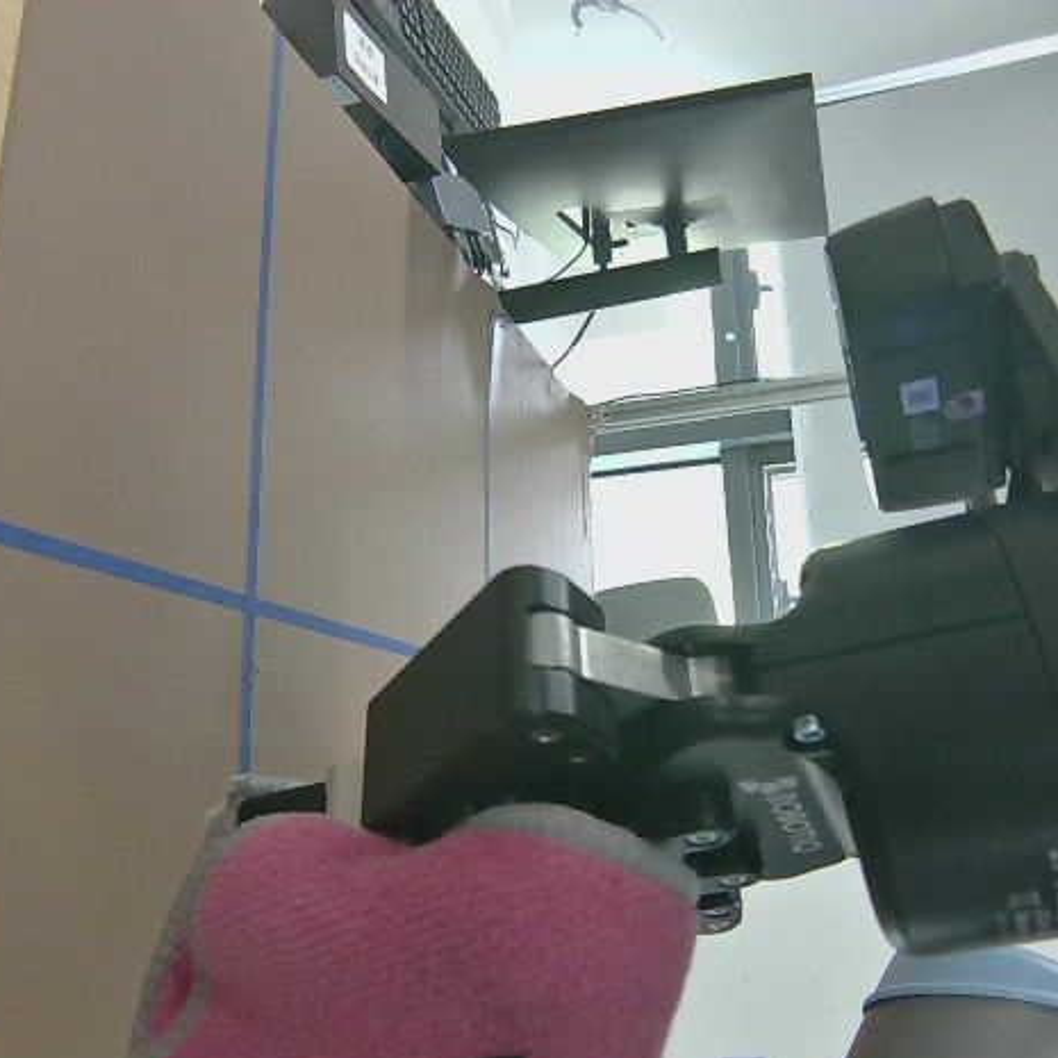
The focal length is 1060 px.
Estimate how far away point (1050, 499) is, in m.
0.173
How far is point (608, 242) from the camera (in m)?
1.175
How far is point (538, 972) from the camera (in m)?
0.144
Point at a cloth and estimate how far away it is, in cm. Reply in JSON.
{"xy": [335, 956], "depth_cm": 14.7}
